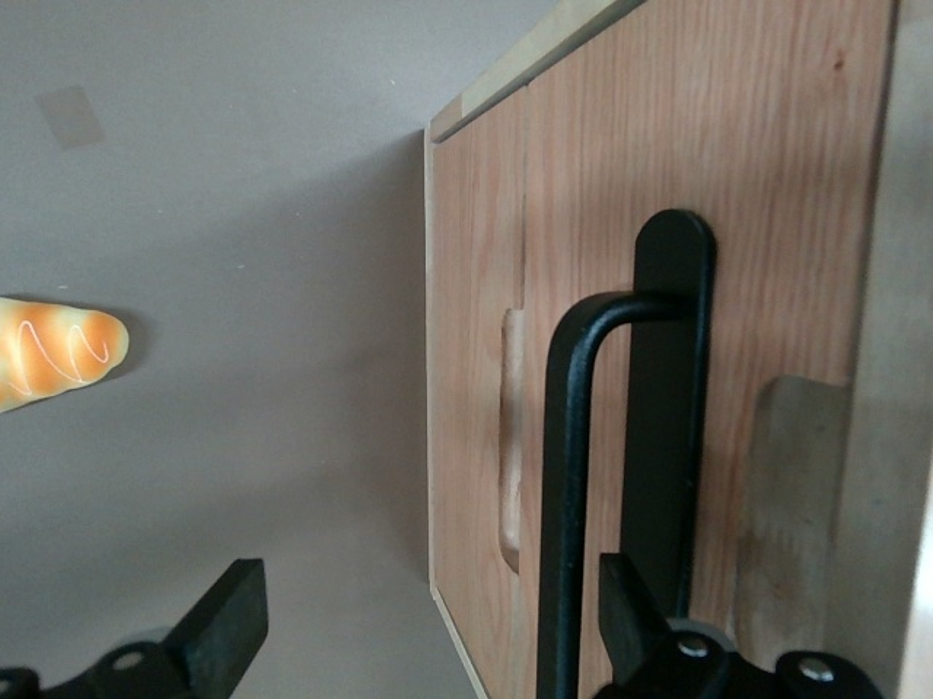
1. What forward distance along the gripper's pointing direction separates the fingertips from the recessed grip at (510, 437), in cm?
Approx. 9.8 cm
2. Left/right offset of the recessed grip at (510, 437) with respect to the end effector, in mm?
Right by 31 mm
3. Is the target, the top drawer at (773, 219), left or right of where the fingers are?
Right
